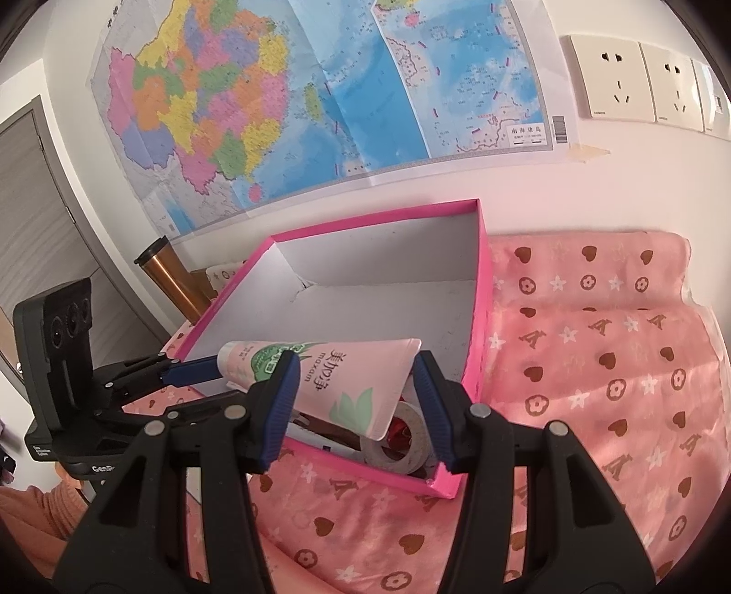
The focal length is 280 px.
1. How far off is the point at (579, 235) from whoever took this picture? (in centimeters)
22.2 centimeters from the camera.
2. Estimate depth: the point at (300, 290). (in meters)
Estimated at 0.441 meters.
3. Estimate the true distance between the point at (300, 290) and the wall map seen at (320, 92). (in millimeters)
It comes to 293 millimeters.
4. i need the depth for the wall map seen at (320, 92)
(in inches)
Looks like 10.1 inches.
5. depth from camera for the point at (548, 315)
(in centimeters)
Somewhere near 24.2 centimeters.
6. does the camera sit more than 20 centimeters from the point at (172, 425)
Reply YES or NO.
NO
